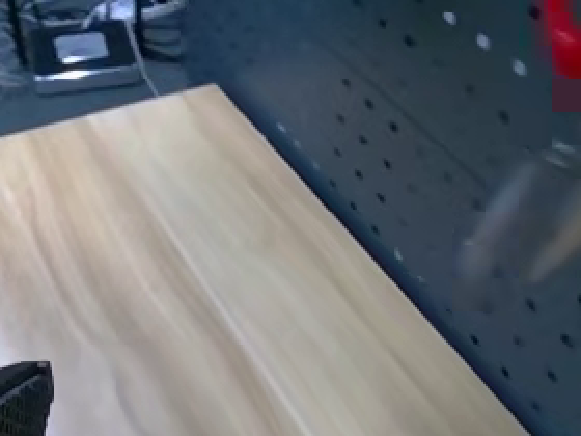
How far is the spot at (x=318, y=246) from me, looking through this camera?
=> It's roughly 49.5 cm from the lens.
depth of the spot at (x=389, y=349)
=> I'd estimate 43.2 cm.
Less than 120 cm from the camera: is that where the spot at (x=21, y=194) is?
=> Yes
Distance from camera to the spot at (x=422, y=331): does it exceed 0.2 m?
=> Yes
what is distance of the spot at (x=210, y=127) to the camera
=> It's 59.2 cm away.
